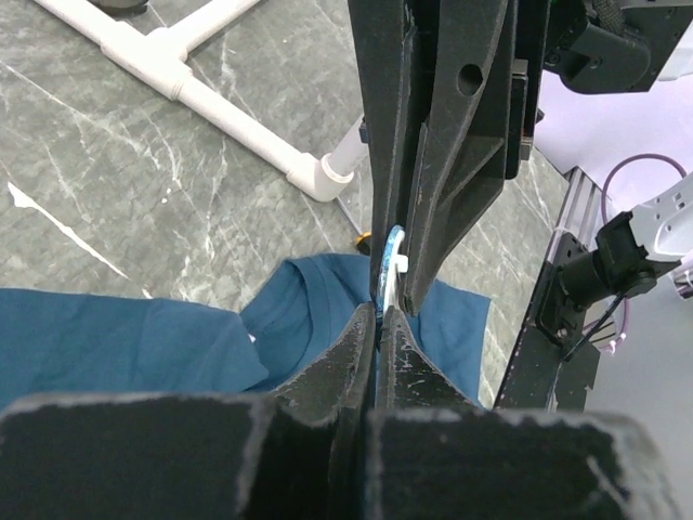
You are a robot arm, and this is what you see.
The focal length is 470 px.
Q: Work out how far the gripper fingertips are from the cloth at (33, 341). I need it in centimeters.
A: 27.0
